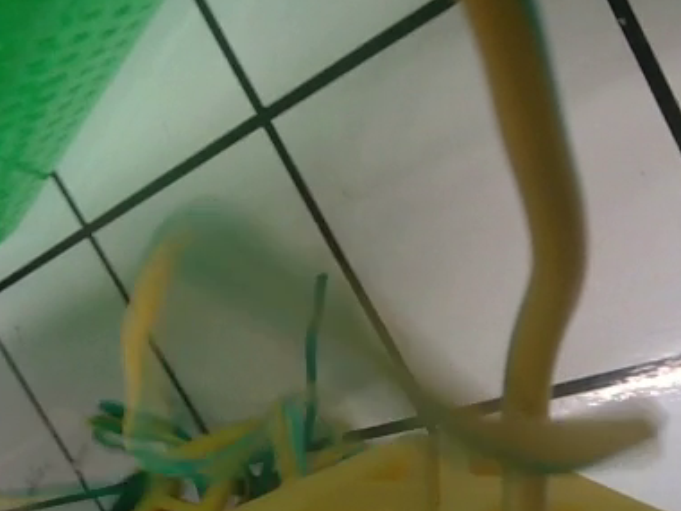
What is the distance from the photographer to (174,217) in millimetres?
237

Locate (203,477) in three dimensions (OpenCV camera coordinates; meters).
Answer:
(-0.044, 0.072, 0.241)

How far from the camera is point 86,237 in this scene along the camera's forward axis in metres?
0.267

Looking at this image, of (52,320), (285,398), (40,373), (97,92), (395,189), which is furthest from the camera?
(40,373)

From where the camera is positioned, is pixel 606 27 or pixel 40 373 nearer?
pixel 606 27

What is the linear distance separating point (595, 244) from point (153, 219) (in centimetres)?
14.7

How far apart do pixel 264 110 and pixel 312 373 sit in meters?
0.085

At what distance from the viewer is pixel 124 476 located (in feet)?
1.051

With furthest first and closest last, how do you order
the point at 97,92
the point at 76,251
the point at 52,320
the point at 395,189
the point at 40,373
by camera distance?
the point at 40,373 → the point at 52,320 → the point at 76,251 → the point at 97,92 → the point at 395,189

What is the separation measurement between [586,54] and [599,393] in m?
0.085

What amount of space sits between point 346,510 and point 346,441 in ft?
0.541

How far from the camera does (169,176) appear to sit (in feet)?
0.756

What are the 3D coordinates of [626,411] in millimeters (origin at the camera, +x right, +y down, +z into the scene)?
(72, 39, 174)

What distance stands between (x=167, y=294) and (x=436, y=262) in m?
0.109

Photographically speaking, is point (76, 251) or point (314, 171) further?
point (76, 251)

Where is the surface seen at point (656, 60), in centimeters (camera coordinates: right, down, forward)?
(6.5, -4.0, 13.7)

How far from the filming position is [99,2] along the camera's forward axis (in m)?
0.159

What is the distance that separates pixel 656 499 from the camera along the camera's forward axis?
0.179m

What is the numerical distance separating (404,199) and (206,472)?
117 millimetres

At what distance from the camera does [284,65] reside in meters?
0.190

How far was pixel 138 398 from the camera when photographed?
290 mm

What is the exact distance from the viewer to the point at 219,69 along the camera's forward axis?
0.202 metres

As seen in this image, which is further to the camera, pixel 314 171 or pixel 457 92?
pixel 314 171
